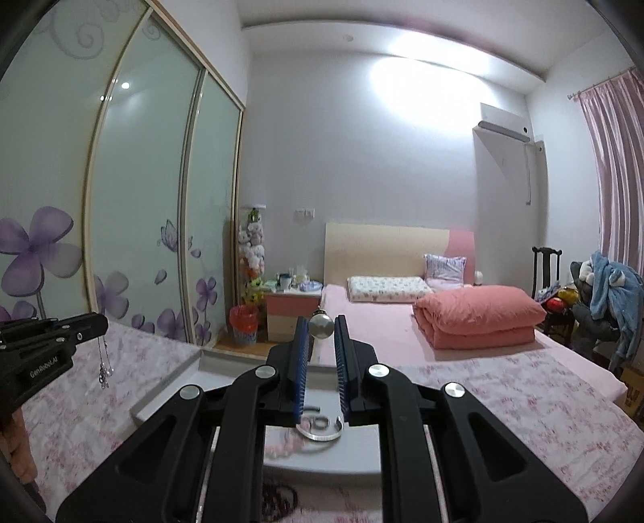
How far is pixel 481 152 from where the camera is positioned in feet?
6.840

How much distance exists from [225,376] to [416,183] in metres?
2.304

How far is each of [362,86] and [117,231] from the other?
2.504 metres

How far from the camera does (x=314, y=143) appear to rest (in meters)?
2.204

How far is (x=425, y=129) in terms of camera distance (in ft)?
6.928

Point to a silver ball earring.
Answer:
[320,326]

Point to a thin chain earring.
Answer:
(104, 364)

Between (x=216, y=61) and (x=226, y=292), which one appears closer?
(x=216, y=61)

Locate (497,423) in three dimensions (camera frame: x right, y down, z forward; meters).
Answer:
(0.048, 0.044, 0.043)

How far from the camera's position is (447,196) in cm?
216.8

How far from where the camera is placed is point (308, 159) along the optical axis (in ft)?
7.301

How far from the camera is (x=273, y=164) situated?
88.52 inches

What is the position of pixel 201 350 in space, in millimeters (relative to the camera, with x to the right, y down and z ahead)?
(-217, 161, 393)

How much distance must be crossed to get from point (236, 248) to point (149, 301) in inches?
46.46

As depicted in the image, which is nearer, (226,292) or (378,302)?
(378,302)

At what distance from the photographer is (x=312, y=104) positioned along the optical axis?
2159 mm

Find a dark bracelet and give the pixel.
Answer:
[278, 502]

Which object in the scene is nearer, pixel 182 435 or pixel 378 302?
pixel 182 435

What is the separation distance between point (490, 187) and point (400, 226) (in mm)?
1168

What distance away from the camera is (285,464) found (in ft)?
0.667
